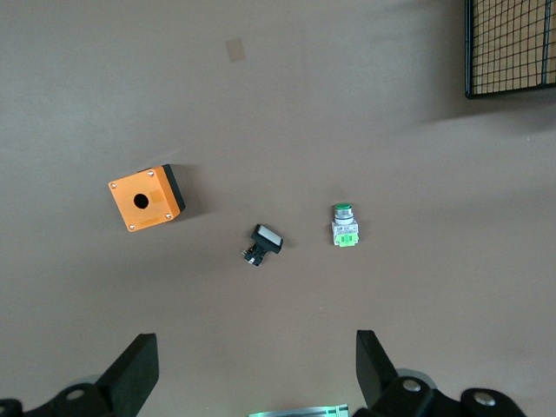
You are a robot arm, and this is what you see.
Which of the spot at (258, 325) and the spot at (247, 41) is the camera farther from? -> the spot at (258, 325)
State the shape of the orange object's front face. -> The orange object's front face is roughly square.
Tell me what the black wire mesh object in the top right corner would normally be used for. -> Holding or storing items
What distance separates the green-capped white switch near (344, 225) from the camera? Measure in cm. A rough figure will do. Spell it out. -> fifty-two centimetres
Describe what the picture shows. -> A gripper's two black fingers are above a plain grey-beige surface holding an orange box with a hole in it, a small black part, a white and green component, and part of a black wire mesh container at the top right.
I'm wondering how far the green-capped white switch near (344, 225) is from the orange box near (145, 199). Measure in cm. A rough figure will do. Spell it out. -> thirty centimetres
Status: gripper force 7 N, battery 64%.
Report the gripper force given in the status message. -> The gripper force is 7 N.
